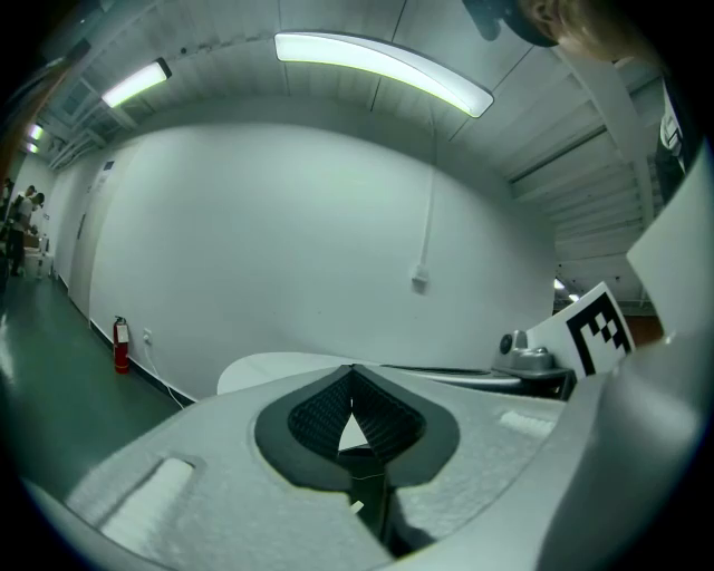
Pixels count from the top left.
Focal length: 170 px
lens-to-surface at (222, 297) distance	82.8 cm.
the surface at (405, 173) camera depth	102.0 cm.
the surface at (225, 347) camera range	81.6 cm.
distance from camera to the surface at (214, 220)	83.4 cm.
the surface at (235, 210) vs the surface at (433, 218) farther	The surface at (433, 218).
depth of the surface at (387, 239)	97.6 cm.
